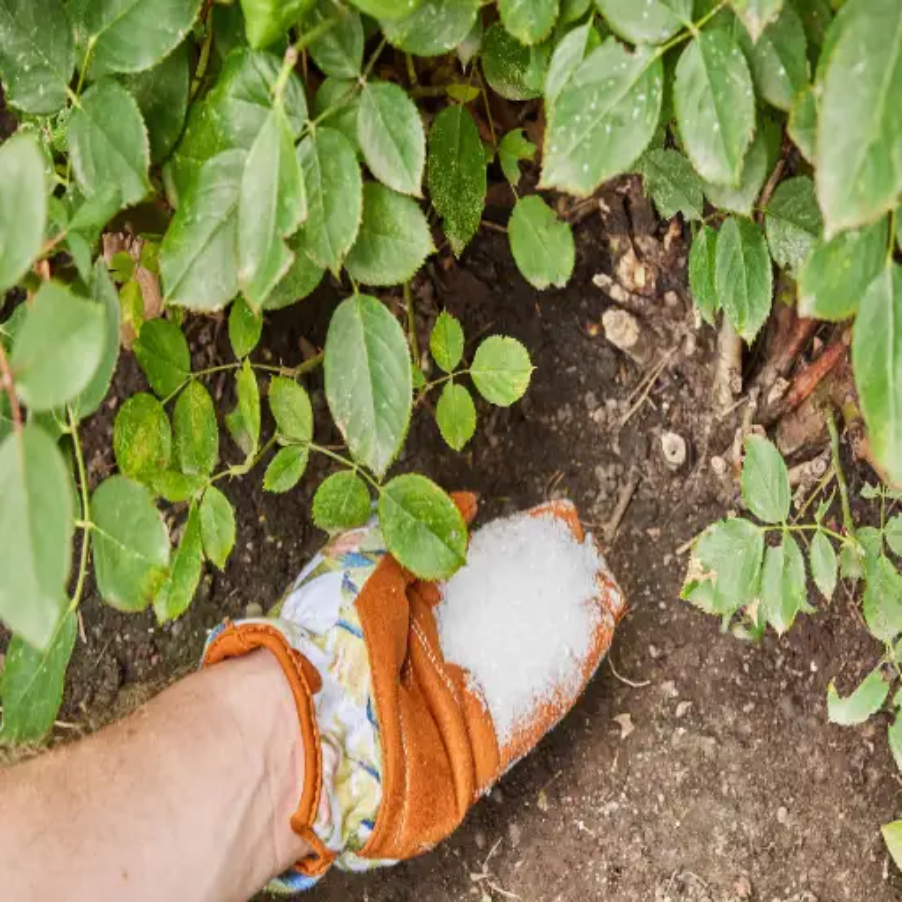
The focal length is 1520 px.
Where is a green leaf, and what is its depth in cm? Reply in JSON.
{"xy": [268, 208], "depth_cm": 44.0}
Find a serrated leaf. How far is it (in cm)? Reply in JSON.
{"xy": [369, 381], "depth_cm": 51.7}
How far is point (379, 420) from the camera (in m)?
0.518
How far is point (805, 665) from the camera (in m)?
0.739
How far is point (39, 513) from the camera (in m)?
0.372
